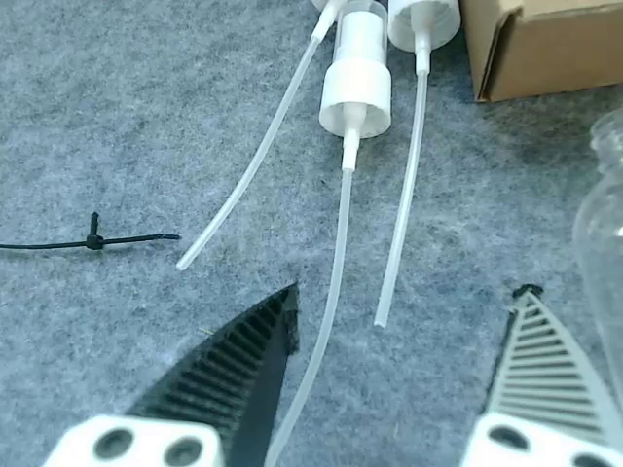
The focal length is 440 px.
Work out how far the surface at x=77, y=239 is from the camera's viewpoint.
16.7cm
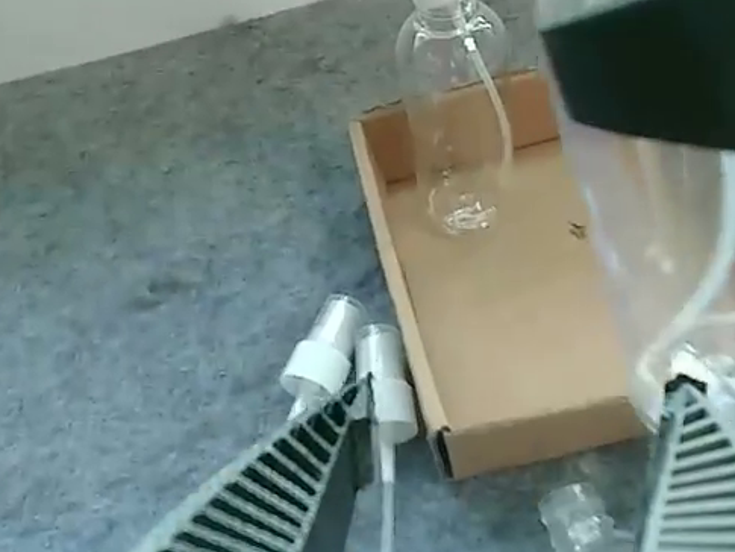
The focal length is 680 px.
Work out how far the surface at x=240, y=392 is from the camera's viewpoint.
27.4cm
